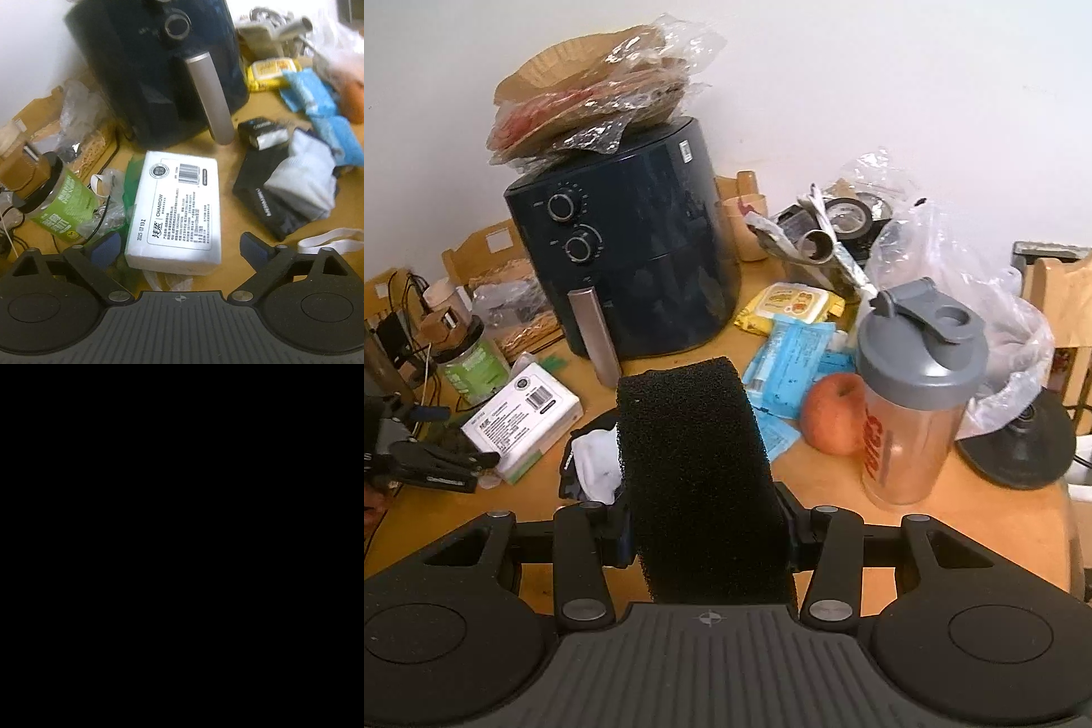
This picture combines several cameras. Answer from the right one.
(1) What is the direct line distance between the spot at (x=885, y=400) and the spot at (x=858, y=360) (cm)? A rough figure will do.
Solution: 3 centimetres
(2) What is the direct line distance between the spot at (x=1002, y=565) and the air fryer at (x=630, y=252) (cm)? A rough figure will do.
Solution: 44 centimetres
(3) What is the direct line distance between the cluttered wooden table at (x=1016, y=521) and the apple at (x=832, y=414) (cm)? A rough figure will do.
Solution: 20 centimetres
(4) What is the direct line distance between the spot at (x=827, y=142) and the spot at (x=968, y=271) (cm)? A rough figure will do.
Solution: 41 centimetres
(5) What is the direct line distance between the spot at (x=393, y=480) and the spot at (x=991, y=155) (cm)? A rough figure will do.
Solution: 96 centimetres
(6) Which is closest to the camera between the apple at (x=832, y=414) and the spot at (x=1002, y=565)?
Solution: the spot at (x=1002, y=565)
